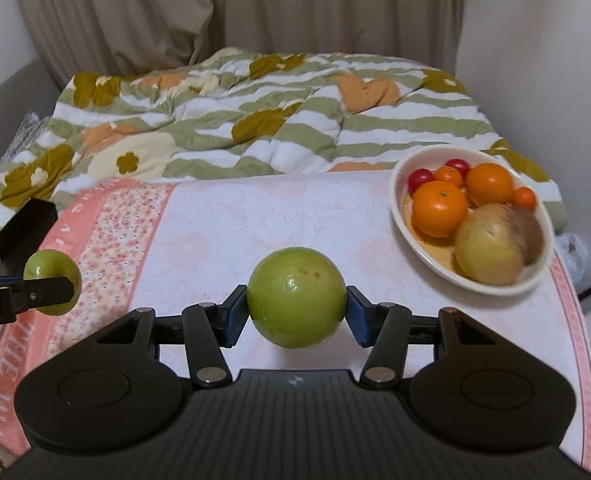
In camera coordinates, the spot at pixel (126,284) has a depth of 26.6 centimeters.
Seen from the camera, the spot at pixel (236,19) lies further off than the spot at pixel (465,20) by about 21.3 centimeters.
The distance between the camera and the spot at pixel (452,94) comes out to 78.2 centimeters.
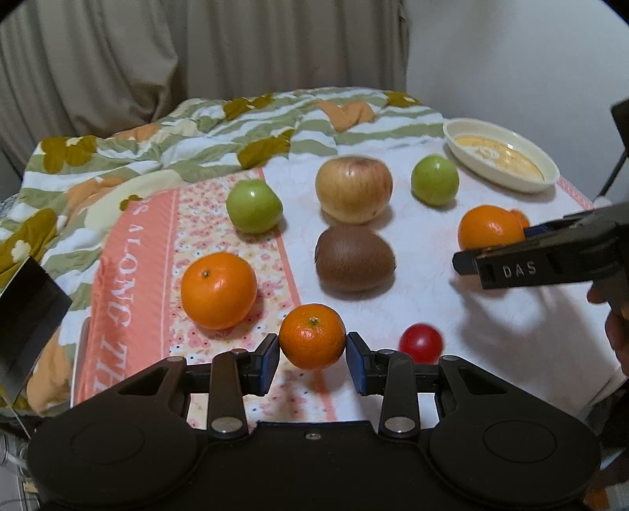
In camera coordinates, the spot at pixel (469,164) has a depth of 33.6 centimeters.
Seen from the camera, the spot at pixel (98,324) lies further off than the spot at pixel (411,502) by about 14.7 centimeters.
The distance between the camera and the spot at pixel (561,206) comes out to 30.7 centimeters.
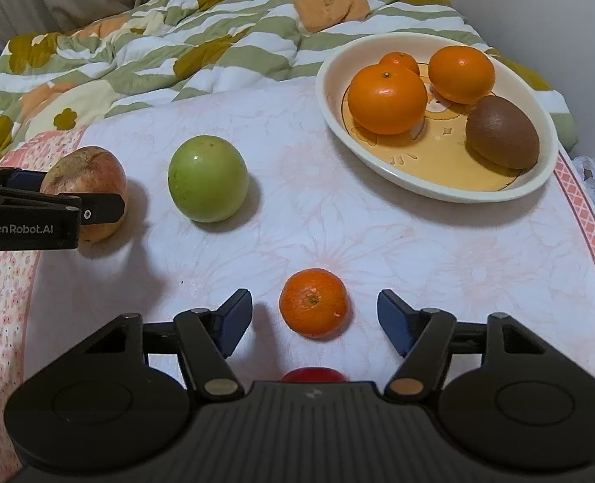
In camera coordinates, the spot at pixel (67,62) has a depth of 65.4 centimeters.
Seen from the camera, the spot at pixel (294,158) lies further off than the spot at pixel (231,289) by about 4.0 centimeters.
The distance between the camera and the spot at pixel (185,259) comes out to 20.0 centimeters.
